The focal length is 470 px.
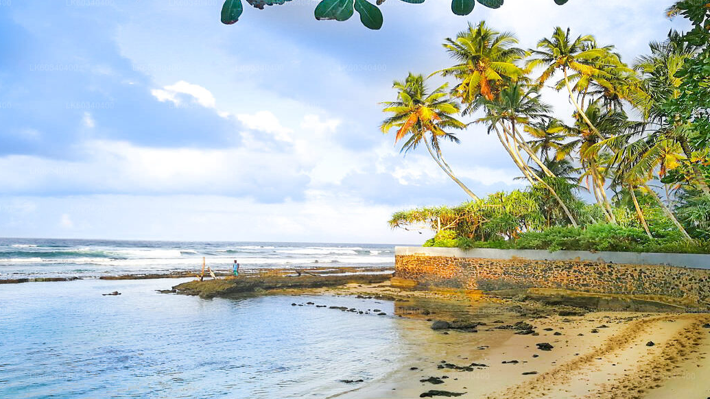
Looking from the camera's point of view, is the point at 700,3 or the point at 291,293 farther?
the point at 291,293

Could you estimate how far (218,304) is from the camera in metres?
17.5

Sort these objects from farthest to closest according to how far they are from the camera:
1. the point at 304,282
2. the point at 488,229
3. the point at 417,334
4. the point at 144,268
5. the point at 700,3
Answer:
the point at 144,268 → the point at 304,282 → the point at 488,229 → the point at 417,334 → the point at 700,3

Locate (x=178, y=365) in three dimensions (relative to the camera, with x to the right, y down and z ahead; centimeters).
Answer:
(-315, 296, 835)

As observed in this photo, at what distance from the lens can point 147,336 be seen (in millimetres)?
10976

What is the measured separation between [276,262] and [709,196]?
3737 cm

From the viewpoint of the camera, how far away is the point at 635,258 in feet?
44.2

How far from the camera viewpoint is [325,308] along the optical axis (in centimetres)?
1590

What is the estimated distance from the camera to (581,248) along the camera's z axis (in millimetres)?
15108

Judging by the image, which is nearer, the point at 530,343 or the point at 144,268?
the point at 530,343

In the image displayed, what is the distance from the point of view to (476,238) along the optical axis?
20709 mm

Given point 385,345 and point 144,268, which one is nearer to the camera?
point 385,345

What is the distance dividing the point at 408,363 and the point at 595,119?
1700 centimetres

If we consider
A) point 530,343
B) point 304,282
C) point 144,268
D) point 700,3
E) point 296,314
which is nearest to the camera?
point 700,3

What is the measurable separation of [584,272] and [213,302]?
1335cm

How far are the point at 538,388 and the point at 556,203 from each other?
647 inches

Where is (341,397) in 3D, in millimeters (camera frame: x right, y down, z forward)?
(-184, 2680, 6294)

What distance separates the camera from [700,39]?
2981 mm

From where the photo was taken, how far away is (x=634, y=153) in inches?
586

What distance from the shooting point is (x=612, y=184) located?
1883cm

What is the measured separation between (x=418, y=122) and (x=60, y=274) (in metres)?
22.9

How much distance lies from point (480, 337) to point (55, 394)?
25.4 ft

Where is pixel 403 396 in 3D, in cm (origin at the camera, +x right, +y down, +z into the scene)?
(64, 257, 606)
